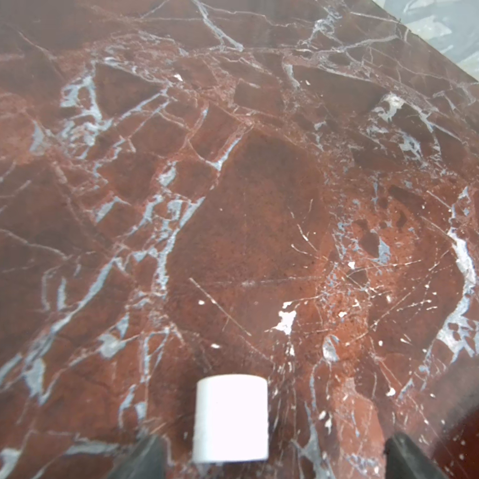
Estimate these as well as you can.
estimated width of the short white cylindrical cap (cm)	2.3
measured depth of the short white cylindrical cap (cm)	9.3
